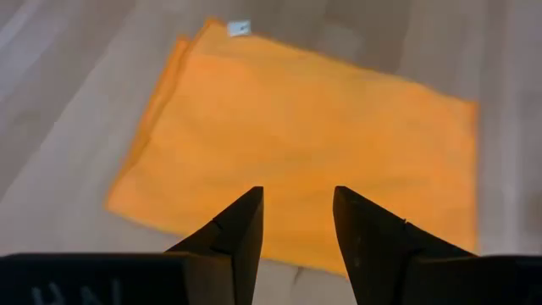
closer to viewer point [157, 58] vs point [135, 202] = point [135, 202]
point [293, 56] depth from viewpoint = 11.1 inches
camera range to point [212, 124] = 9.7 inches
